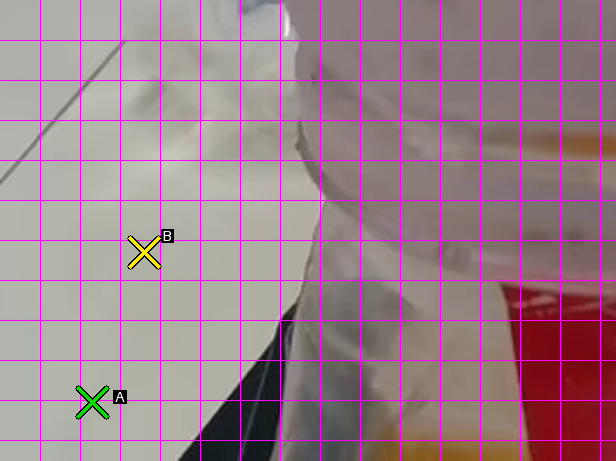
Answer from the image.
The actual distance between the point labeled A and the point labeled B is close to 2.5 in.
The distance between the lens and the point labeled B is 11.9 in.
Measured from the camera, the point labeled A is 10.0 in away.
